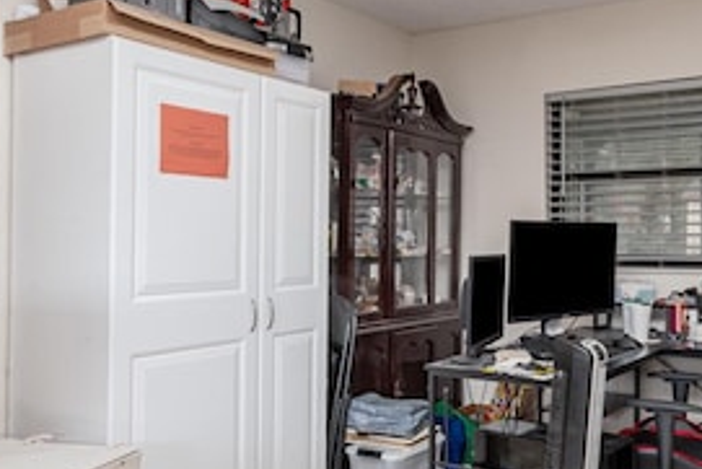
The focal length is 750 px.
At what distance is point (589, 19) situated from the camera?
4073mm

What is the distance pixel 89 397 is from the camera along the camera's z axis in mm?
2568

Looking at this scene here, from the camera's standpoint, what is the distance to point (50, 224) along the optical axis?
8.85ft

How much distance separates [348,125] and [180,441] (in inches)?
67.0

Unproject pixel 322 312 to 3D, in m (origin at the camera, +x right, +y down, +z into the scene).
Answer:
(-0.10, 0.33, 3.31)

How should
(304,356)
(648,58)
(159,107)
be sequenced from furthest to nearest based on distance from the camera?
(648,58), (304,356), (159,107)

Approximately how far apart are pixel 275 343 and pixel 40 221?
0.96 m

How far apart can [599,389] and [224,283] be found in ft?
4.64

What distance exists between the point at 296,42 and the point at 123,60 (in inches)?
35.4

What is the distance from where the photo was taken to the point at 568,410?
85.9 inches

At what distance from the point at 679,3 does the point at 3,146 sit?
10.6 ft

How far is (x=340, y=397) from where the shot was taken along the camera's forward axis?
348 cm

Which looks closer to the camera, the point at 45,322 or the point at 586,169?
the point at 45,322

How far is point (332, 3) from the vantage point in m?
4.21

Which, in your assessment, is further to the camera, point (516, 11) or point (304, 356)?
point (516, 11)

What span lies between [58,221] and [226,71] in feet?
2.54

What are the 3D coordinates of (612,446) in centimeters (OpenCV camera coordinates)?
(93, 75, 256)

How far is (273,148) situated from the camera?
304cm

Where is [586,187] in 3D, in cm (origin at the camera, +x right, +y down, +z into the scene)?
(137, -27, 415)

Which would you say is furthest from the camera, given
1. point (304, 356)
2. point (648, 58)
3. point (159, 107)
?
point (648, 58)

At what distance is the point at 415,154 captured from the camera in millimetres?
4147

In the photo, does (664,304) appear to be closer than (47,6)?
No

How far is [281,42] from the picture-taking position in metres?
3.14
